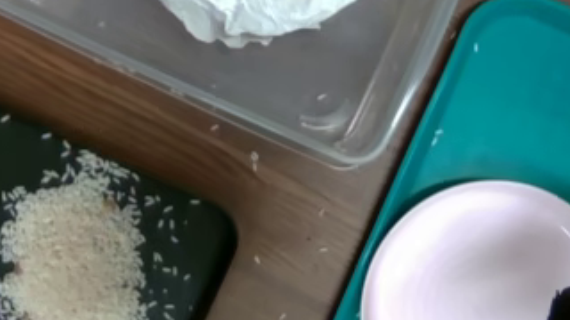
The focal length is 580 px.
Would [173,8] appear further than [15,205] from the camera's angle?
No

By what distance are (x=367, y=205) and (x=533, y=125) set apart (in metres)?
0.136

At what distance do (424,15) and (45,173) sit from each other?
301 mm

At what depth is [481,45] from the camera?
42.7cm

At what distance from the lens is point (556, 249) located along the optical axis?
0.425 meters

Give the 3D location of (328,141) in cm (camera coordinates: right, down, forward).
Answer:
(3.1, -1.4, 42.5)

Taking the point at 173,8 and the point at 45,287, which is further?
the point at 45,287

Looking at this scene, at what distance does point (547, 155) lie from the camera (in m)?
0.429

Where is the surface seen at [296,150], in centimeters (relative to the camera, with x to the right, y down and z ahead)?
(0.8, -0.8, 42.8)

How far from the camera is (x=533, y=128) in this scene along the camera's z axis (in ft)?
1.405

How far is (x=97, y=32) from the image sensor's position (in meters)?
0.420

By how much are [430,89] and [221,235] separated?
0.186 meters

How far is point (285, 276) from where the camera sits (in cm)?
43.1

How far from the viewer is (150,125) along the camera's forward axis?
0.427m

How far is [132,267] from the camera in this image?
42.3 centimetres

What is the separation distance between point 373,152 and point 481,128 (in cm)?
13.6

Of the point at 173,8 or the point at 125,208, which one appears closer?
the point at 173,8

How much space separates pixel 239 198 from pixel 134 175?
78mm

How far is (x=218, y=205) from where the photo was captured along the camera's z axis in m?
0.429

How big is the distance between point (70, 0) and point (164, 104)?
105mm

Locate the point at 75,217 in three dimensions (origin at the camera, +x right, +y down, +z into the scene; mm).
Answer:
(-152, 41, 422)
